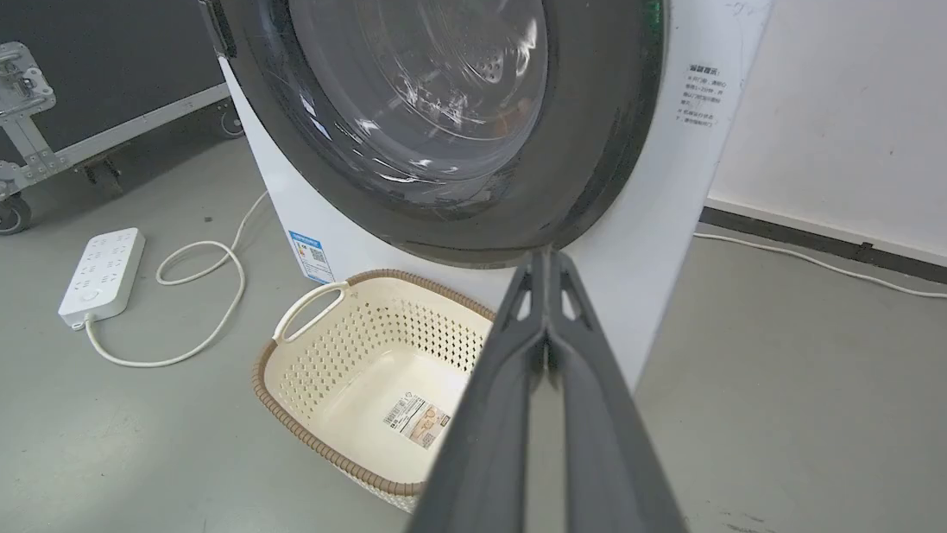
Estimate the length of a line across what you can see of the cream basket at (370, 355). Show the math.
Actual size ~ 25.9 cm
Edge pixels: (325, 458), (407, 274)
Apparent size = sqrt((407 - 325)**2 + (458 - 274)**2) = 201 px
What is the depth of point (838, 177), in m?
0.819
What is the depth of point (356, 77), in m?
0.494
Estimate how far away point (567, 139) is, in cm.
36.1
